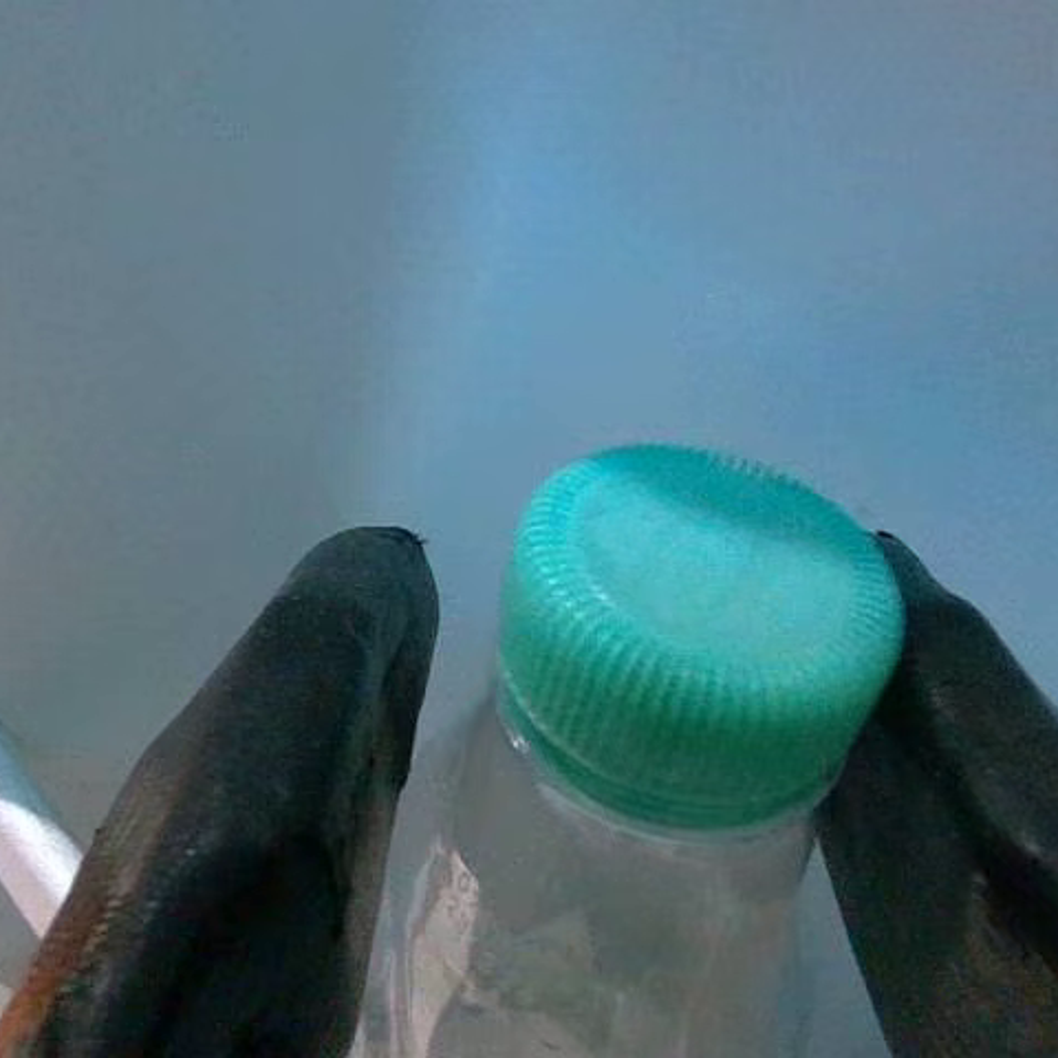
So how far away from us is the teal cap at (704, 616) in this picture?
6.9 cm
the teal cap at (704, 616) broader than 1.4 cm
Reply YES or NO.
YES
